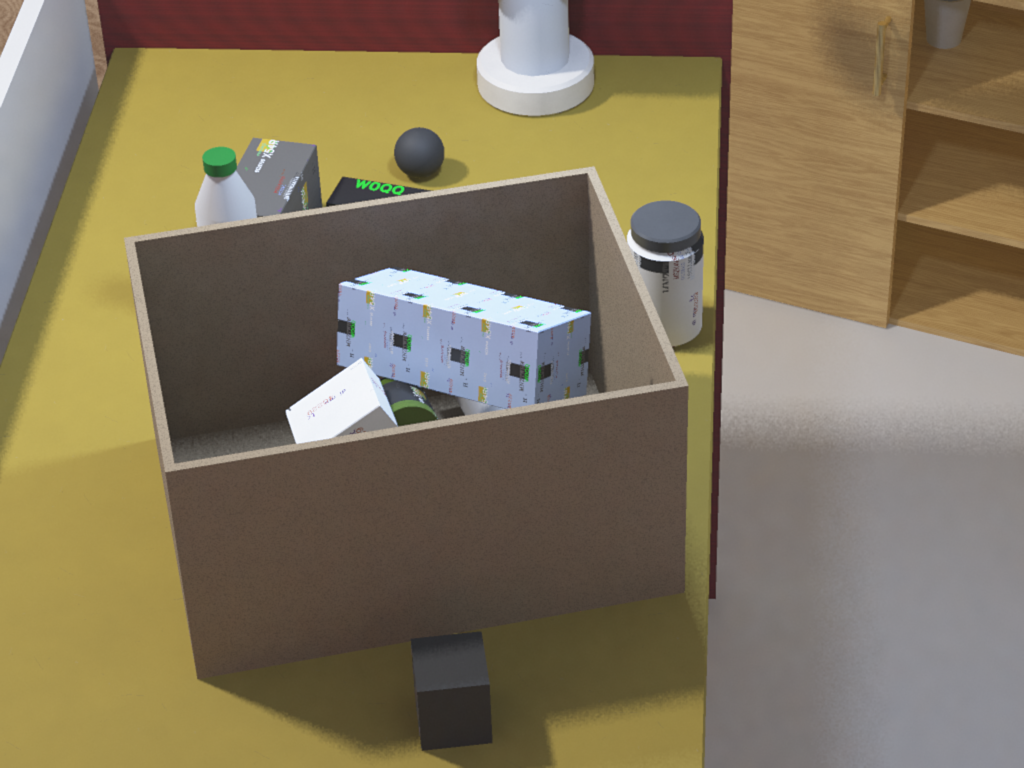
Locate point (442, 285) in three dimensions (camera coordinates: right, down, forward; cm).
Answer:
(-5.6, -8.0, 208.6)

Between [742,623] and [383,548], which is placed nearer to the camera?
[383,548]

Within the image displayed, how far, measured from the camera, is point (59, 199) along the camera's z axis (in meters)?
2.67

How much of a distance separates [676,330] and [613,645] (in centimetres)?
37.8

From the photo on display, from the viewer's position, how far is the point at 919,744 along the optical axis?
9.944 ft

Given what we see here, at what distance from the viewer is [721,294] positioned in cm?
291.9

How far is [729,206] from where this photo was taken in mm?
3614

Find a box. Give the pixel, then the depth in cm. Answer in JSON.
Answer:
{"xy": [463, 338], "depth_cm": 201.7}

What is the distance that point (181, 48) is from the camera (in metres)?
2.76

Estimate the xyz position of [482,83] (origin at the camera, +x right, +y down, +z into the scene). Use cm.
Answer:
(-3.0, -30.9, 265.3)

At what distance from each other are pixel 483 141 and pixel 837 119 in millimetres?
963

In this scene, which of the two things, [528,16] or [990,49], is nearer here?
[528,16]

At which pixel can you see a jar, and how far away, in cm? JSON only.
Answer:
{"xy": [671, 264], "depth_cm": 227.9}

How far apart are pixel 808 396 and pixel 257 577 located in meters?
1.65

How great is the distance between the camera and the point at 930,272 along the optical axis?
371.0 cm

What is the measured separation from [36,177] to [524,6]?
51.8 cm

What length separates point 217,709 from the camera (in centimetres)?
201.8

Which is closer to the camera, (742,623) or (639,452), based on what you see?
(639,452)

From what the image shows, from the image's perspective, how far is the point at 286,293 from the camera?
219.2cm
